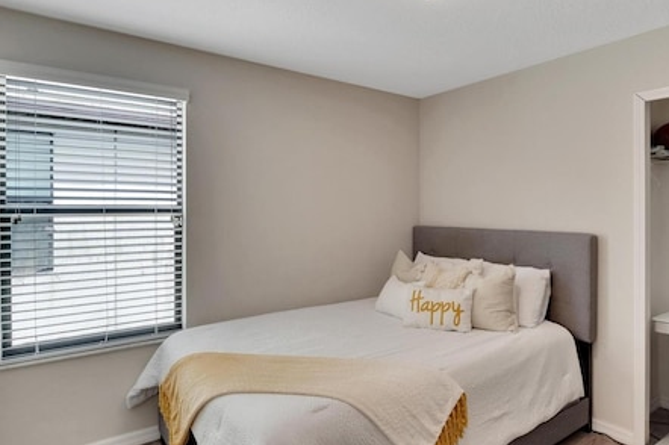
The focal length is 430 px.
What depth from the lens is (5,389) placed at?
2.60 meters

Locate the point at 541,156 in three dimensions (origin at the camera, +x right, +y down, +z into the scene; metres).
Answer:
(1.51, -0.48, 2.98)

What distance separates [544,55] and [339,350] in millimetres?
2371

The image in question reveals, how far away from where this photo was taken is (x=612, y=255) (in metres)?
2.58

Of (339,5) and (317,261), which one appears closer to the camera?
(339,5)

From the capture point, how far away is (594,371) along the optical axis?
107 inches

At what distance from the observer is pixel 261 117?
328 cm

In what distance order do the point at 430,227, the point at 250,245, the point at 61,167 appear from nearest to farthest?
the point at 61,167, the point at 250,245, the point at 430,227

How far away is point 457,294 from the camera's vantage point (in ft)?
8.79

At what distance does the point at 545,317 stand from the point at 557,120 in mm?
1374

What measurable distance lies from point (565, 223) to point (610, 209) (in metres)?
0.32

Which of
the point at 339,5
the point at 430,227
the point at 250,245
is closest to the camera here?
the point at 339,5

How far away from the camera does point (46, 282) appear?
8.70 ft

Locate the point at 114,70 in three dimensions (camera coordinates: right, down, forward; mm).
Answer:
(-1310, -925, 2787)

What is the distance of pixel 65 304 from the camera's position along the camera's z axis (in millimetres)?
2703

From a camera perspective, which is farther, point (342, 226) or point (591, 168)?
point (342, 226)

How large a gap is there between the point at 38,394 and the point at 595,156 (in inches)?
142

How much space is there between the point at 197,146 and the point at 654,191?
3256mm

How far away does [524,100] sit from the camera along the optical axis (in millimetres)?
3088

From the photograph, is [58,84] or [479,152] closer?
[58,84]

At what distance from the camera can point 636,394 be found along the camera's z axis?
8.08 feet

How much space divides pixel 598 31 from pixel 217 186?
8.66 ft

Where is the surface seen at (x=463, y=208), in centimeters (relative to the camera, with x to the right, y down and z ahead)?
(113, -13, 363)
